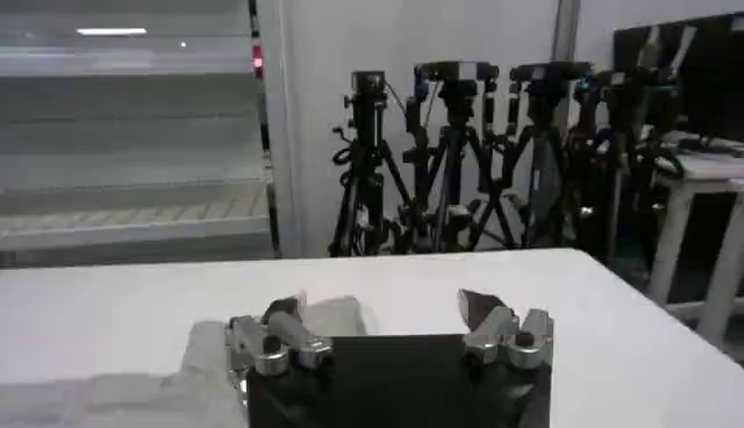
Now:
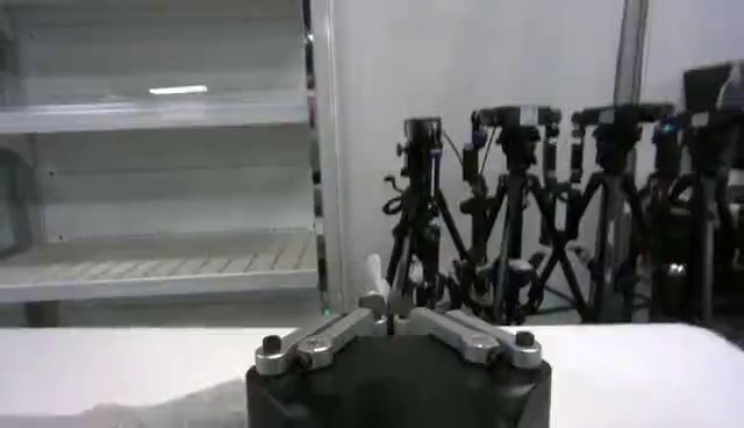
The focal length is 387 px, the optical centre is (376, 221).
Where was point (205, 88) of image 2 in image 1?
[144, 31]
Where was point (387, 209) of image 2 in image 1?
[337, 159]
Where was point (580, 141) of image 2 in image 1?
[517, 96]
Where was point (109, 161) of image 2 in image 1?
[45, 109]
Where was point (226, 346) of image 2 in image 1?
[184, 276]
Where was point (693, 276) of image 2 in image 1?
[606, 219]
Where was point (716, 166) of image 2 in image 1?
[632, 122]
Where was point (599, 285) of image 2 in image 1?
[526, 227]
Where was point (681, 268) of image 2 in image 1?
[590, 210]
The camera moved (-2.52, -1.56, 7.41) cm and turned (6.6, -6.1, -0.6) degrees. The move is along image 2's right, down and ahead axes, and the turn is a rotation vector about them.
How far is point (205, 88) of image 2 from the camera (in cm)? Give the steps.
In image 1: (144, 31)
Lens distortion: small
Without the rotation = (144, 31) rotated by (-6.6, 6.1, 0.6) degrees = (207, 90)
Parallax in x = 207 - 205 = 2 px, too small to triangulate
Depth by eye ≈ 116.7 cm
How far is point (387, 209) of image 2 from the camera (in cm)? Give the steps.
In image 1: (337, 159)
Lens distortion: small
Without the rotation = (337, 159) rotated by (-6.6, 6.1, 0.6) degrees = (379, 204)
Parallax in x = 379 - 387 = -8 px, too small to triangulate
Depth by eye ≈ 116.0 cm
